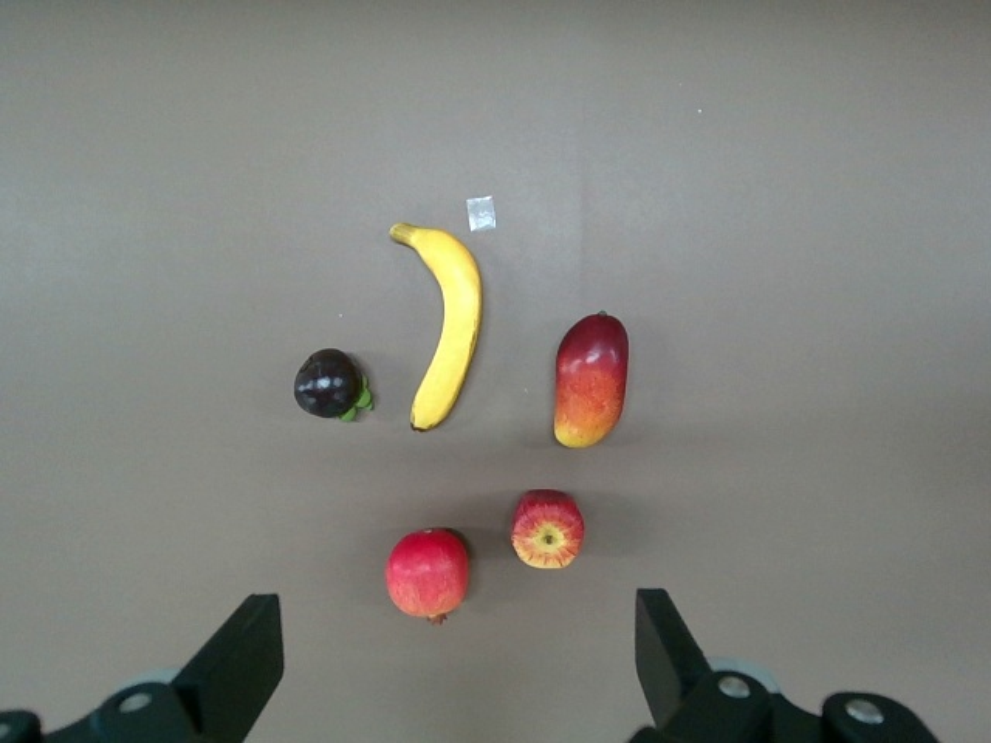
Determine the left-right offset of the apple near x=548, y=525 from the fingertips. In inches, please. Format: JSON Count left as positive.
Answer: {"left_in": -2.0}
From the camera, how far is the apple near x=548, y=525? In inches, please. Format: JSON
Answer: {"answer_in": 20.6}
Is the separation between the long curved yellow banana and the tool tip below 37 inches? Format: JSON
Answer: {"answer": true}
